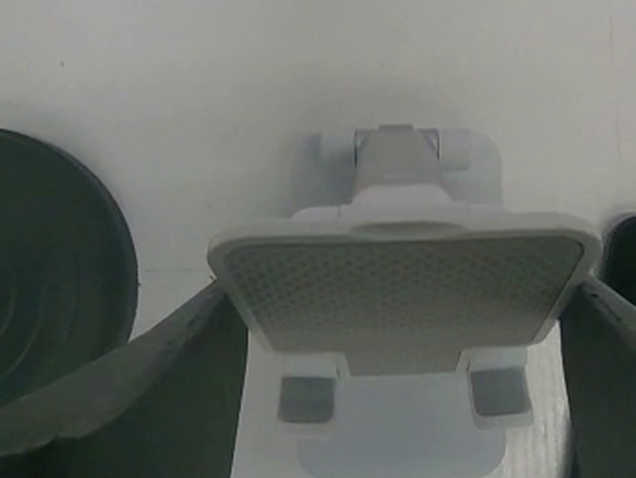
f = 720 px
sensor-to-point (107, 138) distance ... 263 millimetres
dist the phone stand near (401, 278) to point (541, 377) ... 136 millimetres
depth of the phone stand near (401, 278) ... 124 millimetres
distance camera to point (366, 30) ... 254 millimetres
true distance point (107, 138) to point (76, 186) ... 24 millimetres
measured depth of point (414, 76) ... 251 millimetres
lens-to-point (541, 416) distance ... 238 millimetres
